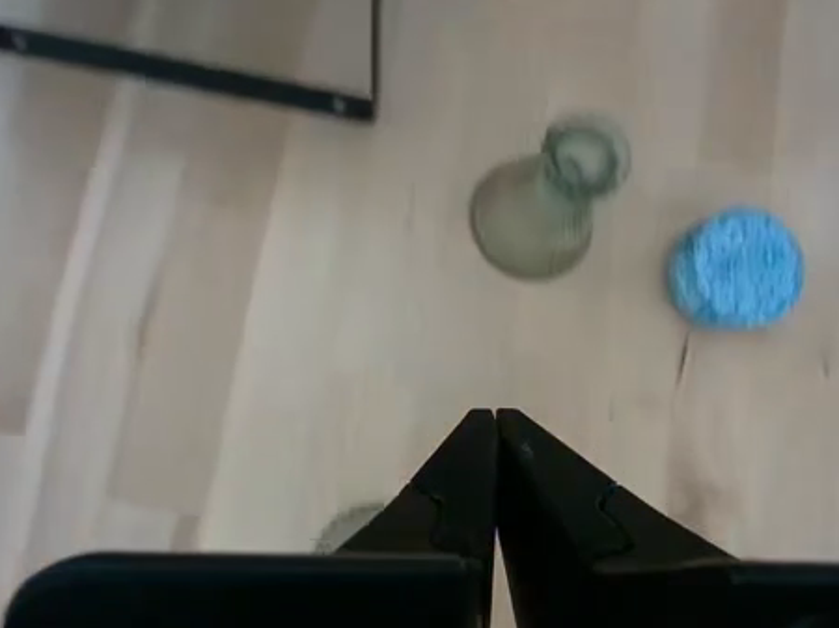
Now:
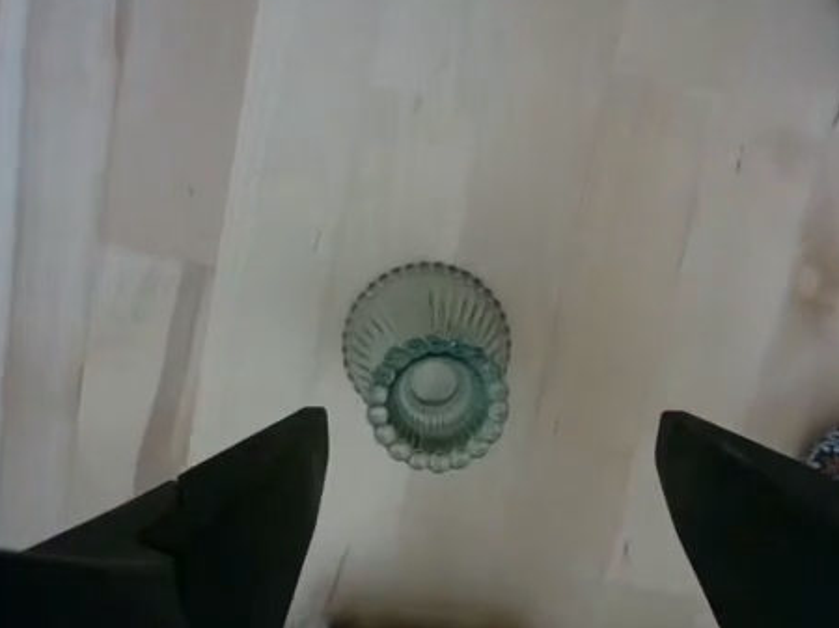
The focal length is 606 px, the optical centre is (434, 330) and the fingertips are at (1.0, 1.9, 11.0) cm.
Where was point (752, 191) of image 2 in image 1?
[626, 435]
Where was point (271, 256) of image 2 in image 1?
[250, 505]
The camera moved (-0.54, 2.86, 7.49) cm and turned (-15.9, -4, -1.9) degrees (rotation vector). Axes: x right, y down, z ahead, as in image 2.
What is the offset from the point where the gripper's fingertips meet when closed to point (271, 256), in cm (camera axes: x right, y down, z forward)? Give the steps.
In image 1: (250, 505)
Lens distortion: small
Without the rotation = (250, 505) rotated by (15.9, 4, 1.9) degrees = (299, 326)
Parallax in y = 326 - 256 = 70 px
Pixels from centre = 326 - 330 = -4 px
Depth = (focal length · move down - pixels from centre · move ahead) / parallax = (606 · 2.86 - (-4) · 7.49) / 70 = (1733.16 - (-29.96)) / 70 = 1763.12 / 70 = 25.2 cm
Right of the camera = (x - centre x) · depth / focal length = (271 - 434) · 25.2 / 606 = -6.8 cm
Down from the camera = (y - centre y) · depth / focal length = (256 - 330) · 25.2 / 606 = -3.1 cm
Offset = (right, down, depth) - fingertips = (-6.8, -3.1, 25.2) - (1.0, 1.9, 11.0) = (-7.8, -5.0, 14.2) cm
If I closed now, would that point be between the fingertips? no
